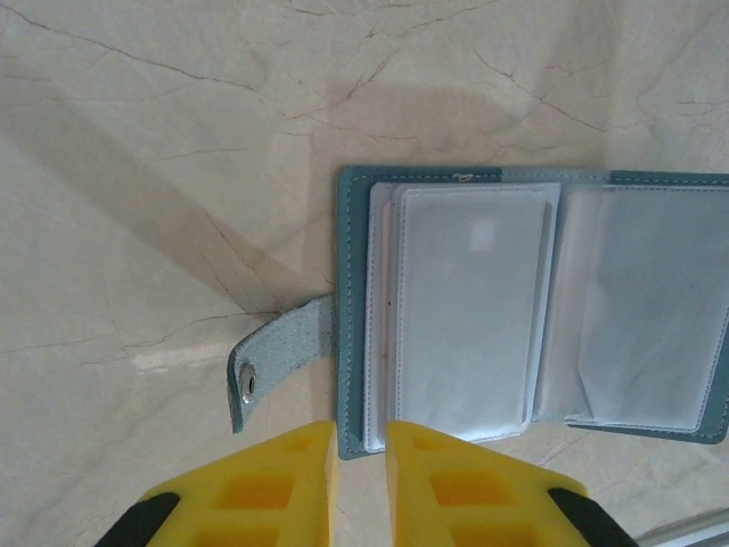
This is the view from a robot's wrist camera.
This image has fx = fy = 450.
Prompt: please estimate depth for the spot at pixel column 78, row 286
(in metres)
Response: About 0.125 m from the camera.

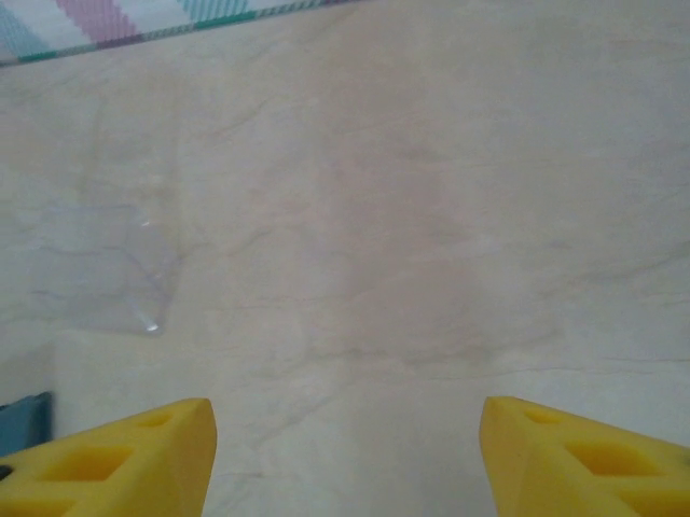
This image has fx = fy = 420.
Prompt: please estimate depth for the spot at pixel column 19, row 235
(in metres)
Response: About 0.451 m from the camera.

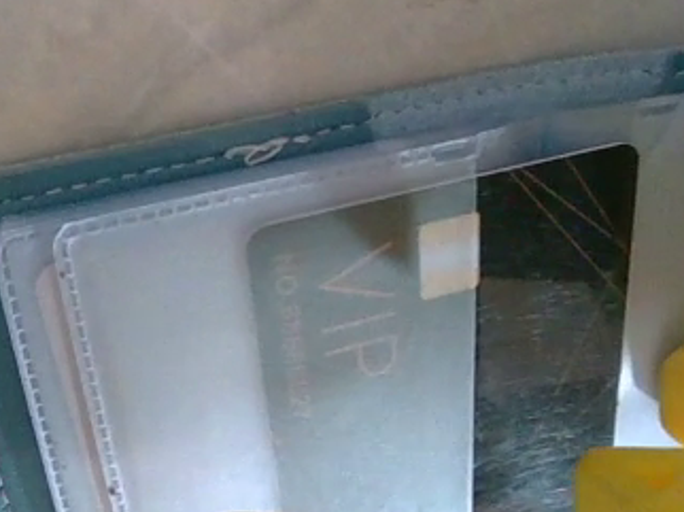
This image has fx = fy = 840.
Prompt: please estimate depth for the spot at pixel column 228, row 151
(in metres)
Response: About 0.099 m from the camera.

